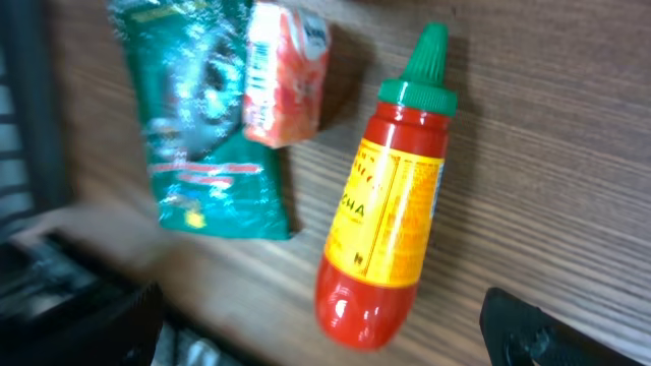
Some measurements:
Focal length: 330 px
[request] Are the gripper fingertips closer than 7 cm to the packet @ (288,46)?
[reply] No.
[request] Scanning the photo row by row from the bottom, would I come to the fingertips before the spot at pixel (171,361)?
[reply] No.
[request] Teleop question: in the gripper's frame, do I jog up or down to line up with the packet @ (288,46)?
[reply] Up.
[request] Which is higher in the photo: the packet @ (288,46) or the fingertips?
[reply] The packet @ (288,46).
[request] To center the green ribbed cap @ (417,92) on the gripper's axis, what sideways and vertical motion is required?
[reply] Right: 4.5 cm, then up: 4.5 cm.
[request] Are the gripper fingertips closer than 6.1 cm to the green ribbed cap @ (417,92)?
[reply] No.
